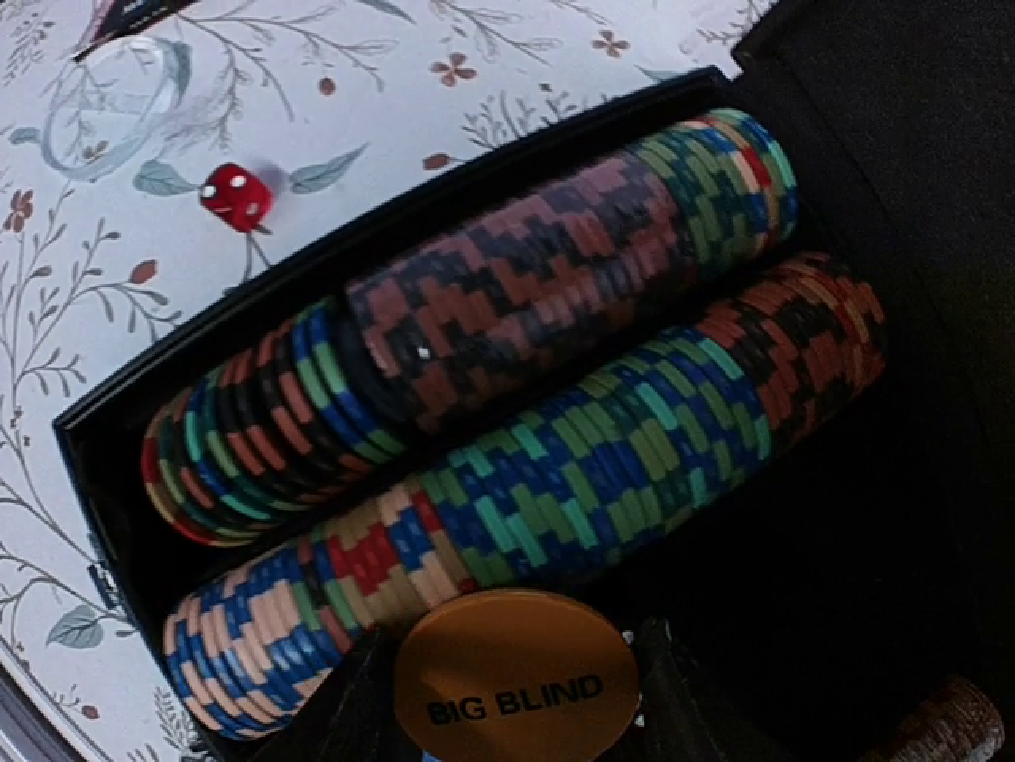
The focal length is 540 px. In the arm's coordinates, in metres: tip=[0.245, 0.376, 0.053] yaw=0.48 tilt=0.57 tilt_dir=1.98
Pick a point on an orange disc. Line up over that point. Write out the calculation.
Orange disc: at (509, 675)
Going straight down, the gripper lands at: (516, 654)
Error right in the image: about -0.002 m
Error up in the image: about -0.001 m
Image right, in the arm's axes = (cos(yaw), sin(yaw)) = (cos(0.48), sin(0.48)) = (0.887, 0.462)
Image up, in the arm's axes = (-sin(yaw), cos(yaw)) = (-0.462, 0.887)
Move = error right * image right + error up * image up = -0.002 * (0.887, 0.462) + (-0.001) * (-0.462, 0.887) = (-0.001, -0.002) m
Goal = tip + move = (0.245, 0.376) + (-0.001, -0.002) = (0.244, 0.374) m
Length of the move = sqrt((-0.001)^2 + (-0.002)^2) = 0.002 m
Lined up already (within 0.02 m)? 0.002 < 0.02, so yes
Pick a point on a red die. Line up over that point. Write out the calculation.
Red die: at (233, 194)
Going straight down, the gripper lands at: (516, 654)
Error right in the image: about -0.076 m
Error up in the image: about 0.109 m
Image right, in the arm's axes = (cos(yaw), sin(yaw)) = (cos(0.48), sin(0.48)) = (0.887, 0.462)
Image up, in the arm's axes = (-sin(yaw), cos(yaw)) = (-0.462, 0.887)
Move = error right * image right + error up * image up = -0.076 * (0.887, 0.462) + 0.109 * (-0.462, 0.887) = (-0.118, 0.062) m
Goal = tip + move = (0.245, 0.376) + (-0.118, 0.062) = (0.127, 0.438) m
Length of the move = sqrt((-0.118)^2 + 0.062^2) = 0.133 m
Lined up already (within 0.02 m)? 0.133 >= 0.02, so no
